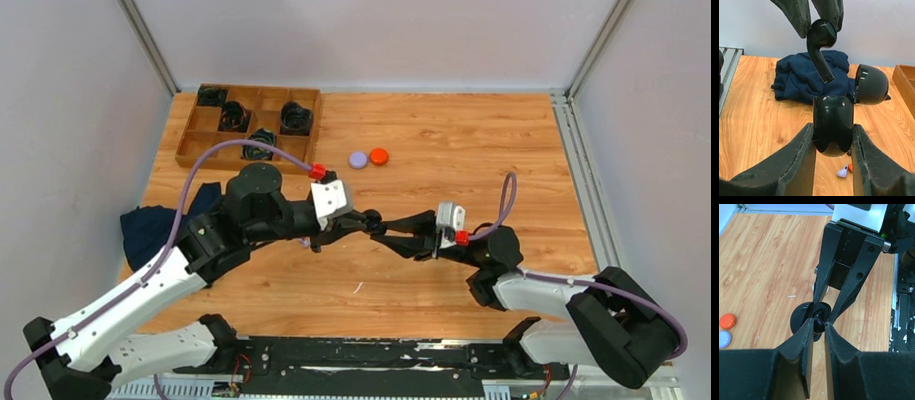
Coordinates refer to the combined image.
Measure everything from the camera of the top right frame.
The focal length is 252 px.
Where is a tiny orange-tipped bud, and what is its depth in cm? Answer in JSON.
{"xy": [844, 170], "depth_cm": 41.0}
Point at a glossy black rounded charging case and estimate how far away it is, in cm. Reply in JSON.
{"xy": [832, 113], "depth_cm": 11.8}
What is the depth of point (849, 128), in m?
0.12
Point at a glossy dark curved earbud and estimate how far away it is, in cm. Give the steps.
Position in the image: (820, 40)
Edges: (819, 74), (822, 19)
Apparent size = sqrt((822 - 819)**2 + (74 - 19)**2) = 55 px
True size ~ 2.9 cm
Depth = focal length * true size / apparent size = 252 * 2.9 / 55 = 13.3 cm
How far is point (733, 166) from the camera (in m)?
0.39
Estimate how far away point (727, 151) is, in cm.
41.1
